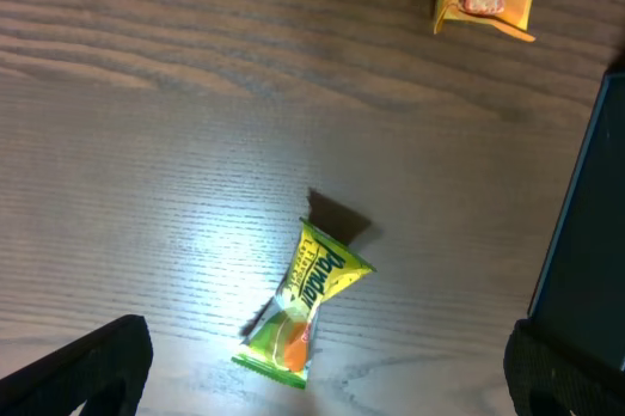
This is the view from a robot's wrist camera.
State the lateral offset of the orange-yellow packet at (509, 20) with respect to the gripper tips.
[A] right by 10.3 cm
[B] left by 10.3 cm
[A] right by 10.3 cm
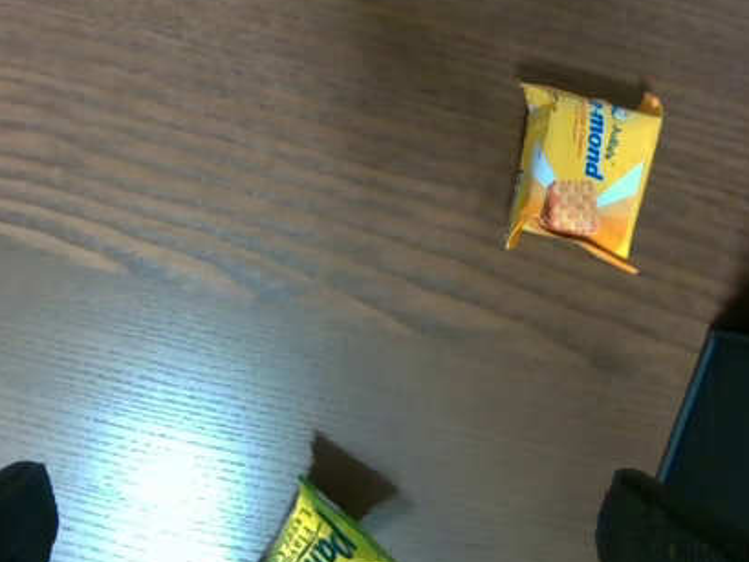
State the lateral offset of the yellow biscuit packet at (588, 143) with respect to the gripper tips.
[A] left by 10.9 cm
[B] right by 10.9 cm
[B] right by 10.9 cm
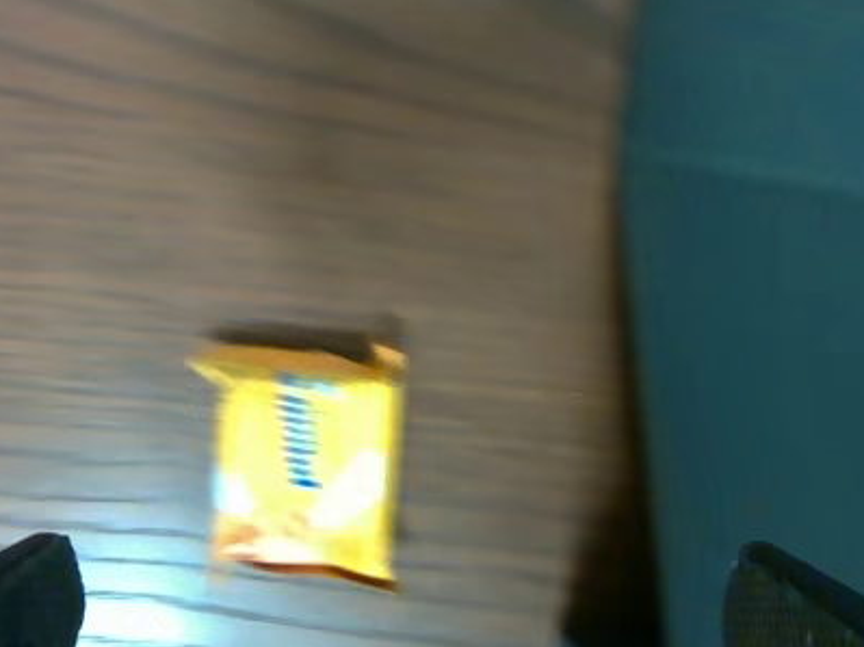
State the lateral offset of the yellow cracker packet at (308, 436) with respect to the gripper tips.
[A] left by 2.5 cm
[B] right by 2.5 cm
[A] left by 2.5 cm
